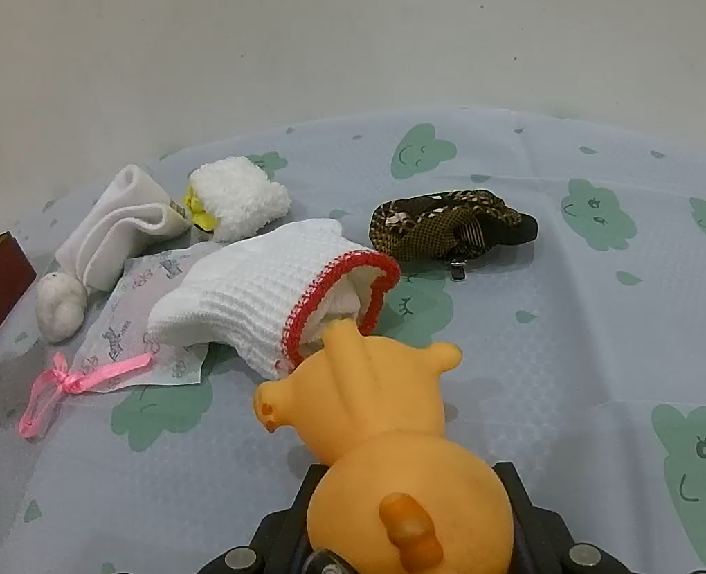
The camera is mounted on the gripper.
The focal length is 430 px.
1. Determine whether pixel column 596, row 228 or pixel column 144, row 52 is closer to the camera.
Pixel column 596, row 228
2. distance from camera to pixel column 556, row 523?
75 mm
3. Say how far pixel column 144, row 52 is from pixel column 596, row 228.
414 mm
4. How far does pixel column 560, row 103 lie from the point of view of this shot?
297 mm
